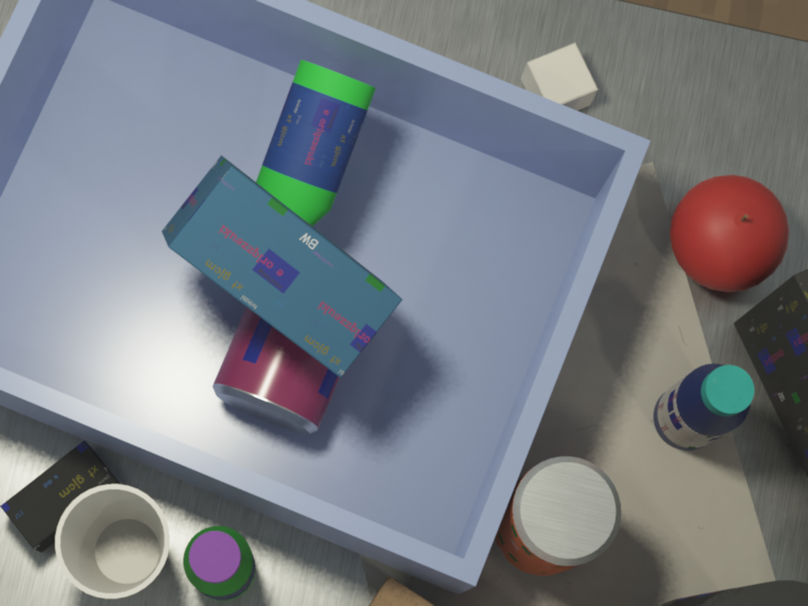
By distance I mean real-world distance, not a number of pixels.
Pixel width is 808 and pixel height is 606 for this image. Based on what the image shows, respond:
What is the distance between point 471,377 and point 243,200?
0.245 meters

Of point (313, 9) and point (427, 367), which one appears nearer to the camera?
point (313, 9)

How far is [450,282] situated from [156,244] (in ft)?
0.662

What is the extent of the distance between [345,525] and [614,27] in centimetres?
42.7

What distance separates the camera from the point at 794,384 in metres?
1.158

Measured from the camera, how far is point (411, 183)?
123.3cm

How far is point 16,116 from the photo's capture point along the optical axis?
1175 millimetres

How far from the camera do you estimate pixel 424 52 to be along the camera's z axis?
3.707 ft

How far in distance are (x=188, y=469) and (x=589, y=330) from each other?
304 mm

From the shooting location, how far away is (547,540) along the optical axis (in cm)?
107.0

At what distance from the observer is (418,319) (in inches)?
47.82

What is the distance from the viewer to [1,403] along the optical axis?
1172mm

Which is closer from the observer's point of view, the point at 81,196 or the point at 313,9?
the point at 313,9

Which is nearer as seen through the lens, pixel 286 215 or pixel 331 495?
pixel 286 215

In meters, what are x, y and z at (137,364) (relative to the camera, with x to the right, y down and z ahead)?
(-0.178, 0.041, 1.197)

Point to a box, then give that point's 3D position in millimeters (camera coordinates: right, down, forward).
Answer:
(55, 495), at (-222, 122, 1139)

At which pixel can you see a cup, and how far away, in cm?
[112,541], 117.2 cm

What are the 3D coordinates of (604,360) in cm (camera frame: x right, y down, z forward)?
(13.6, 3.9, 121.9)

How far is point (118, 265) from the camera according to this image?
1210 millimetres
